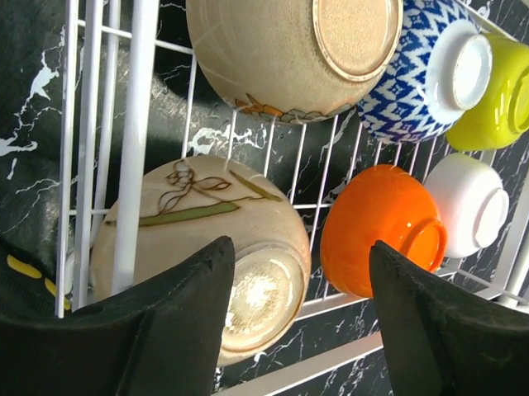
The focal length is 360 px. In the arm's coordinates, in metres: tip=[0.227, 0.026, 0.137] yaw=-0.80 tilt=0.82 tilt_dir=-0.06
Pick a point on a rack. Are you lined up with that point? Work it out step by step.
Rack: at (310, 367)
Where the gripper would land if lowered vertically: (259, 220)
Error right in the image ≈ 0.026 m
Error up in the image ≈ -0.105 m
Image right, in the arm's axes = (cos(yaw), sin(yaw)) = (cos(-0.80), sin(-0.80)) = (0.697, -0.717)
Image up, in the arm's axes = (-sin(yaw), cos(yaw)) = (0.717, 0.697)
Move = error right × image right + error up × image up = 0.026 × (0.697, -0.717) + (-0.105) × (0.717, 0.697) = (-0.057, -0.092) m
Target = tip + move = (0.227, 0.026) + (-0.057, -0.092) = (0.170, -0.066) m
Length of the move = √((-0.057)² + (-0.092)²) = 0.108 m
Lined up (within 0.02 m)? 0.108 ≥ 0.02, so no
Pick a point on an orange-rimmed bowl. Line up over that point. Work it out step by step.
Orange-rimmed bowl: at (383, 209)
Where the gripper would land if lowered vertically: (259, 220)
Error right in the image ≈ 0.113 m
Error up in the image ≈ -0.029 m (measured in the arm's xy plane; from this camera angle, the point appears above the landing spot)
Image right, in the arm's axes = (cos(yaw), sin(yaw)) = (cos(-0.80), sin(-0.80)) = (0.697, -0.717)
Image up, in the arm's axes = (-sin(yaw), cos(yaw)) = (0.717, 0.697)
Move = error right × image right + error up × image up = 0.113 × (0.697, -0.717) + (-0.029) × (0.717, 0.697) = (0.058, -0.101) m
Target = tip + move = (0.227, 0.026) + (0.058, -0.101) = (0.285, -0.075) m
Length of the move = √(0.058² + (-0.101)²) = 0.116 m
Lined up already (within 0.02 m)? 0.116 ≥ 0.02, so no
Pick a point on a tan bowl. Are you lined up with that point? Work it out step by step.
Tan bowl: at (293, 55)
Where the gripper would land if lowered vertically: (259, 220)
Error right in the image ≈ 0.019 m
Error up in the image ≈ 0.074 m
Image right, in the arm's axes = (cos(yaw), sin(yaw)) = (cos(-0.80), sin(-0.80)) = (0.697, -0.717)
Image up, in the arm's axes = (-sin(yaw), cos(yaw)) = (0.717, 0.697)
Move = error right × image right + error up × image up = 0.019 × (0.697, -0.717) + 0.074 × (0.717, 0.697) = (0.066, 0.038) m
Target = tip + move = (0.227, 0.026) + (0.066, 0.038) = (0.293, 0.064) m
Length of the move = √(0.066² + 0.038²) = 0.076 m
Lined up (within 0.02 m)? 0.076 ≥ 0.02, so no
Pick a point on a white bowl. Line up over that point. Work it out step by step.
White bowl: at (464, 183)
Where the gripper would land if lowered vertically: (259, 220)
Error right in the image ≈ 0.227 m
Error up in the image ≈ -0.031 m (measured in the arm's xy plane; from this camera angle, the point appears above the landing spot)
Image right, in the arm's axes = (cos(yaw), sin(yaw)) = (cos(-0.80), sin(-0.80)) = (0.697, -0.717)
Image up, in the arm's axes = (-sin(yaw), cos(yaw)) = (0.717, 0.697)
Move = error right × image right + error up × image up = 0.227 × (0.697, -0.717) + (-0.031) × (0.717, 0.697) = (0.136, -0.184) m
Target = tip + move = (0.227, 0.026) + (0.136, -0.184) = (0.363, -0.158) m
Length of the move = √(0.136² + (-0.184)²) = 0.229 m
Lined up already (within 0.02 m)? 0.229 ≥ 0.02, so no
